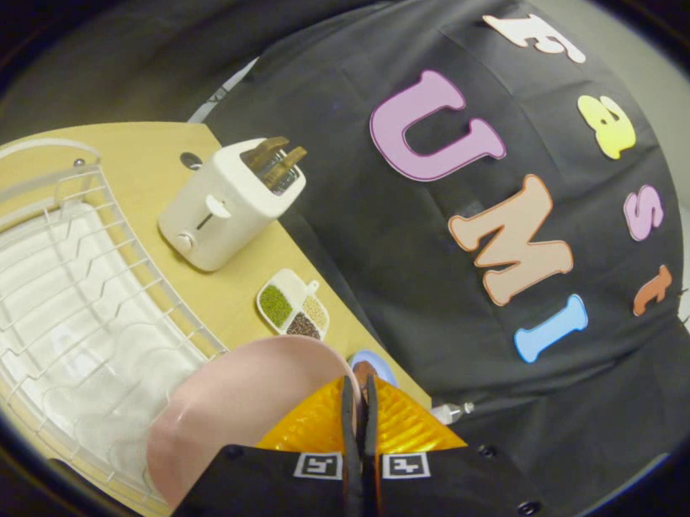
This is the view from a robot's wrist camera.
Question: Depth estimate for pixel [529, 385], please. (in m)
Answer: 0.769 m

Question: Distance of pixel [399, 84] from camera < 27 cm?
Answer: no

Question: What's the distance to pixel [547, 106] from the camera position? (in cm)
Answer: 49.5 cm

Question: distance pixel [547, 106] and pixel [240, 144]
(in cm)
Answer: 79.0 cm

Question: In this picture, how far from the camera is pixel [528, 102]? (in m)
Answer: 0.510 m

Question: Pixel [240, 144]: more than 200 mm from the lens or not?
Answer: yes

